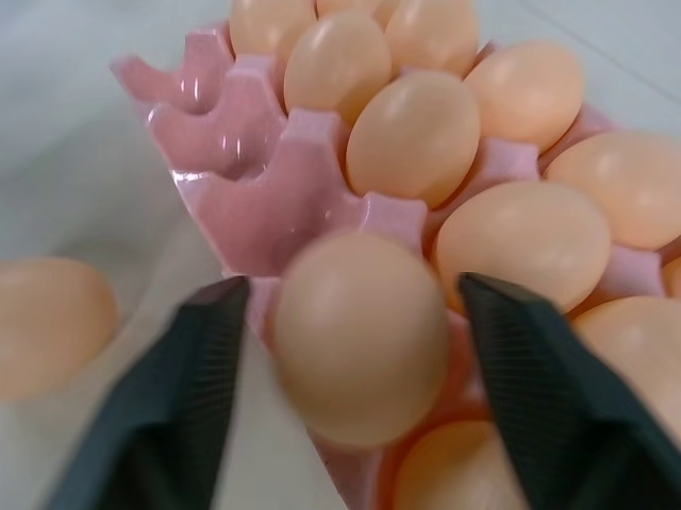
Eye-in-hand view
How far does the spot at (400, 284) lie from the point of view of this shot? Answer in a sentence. The estimated depth of the spot at (400, 284) from the camera is 8.7cm.
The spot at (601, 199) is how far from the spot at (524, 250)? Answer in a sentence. A string stretched from the spot at (524, 250) to the spot at (601, 199) would measure 3.2cm.
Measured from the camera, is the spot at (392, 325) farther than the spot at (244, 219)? no
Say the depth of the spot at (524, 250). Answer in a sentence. The estimated depth of the spot at (524, 250) from the camera is 9.7cm.
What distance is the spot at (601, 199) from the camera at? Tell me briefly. The spot at (601, 199) sits 10.9cm from the camera.
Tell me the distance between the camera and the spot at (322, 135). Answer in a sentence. The distance from the camera to the spot at (322, 135) comes out to 11.8cm.
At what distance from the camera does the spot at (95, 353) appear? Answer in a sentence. Seen from the camera, the spot at (95, 353) lies at a depth of 11.7cm.
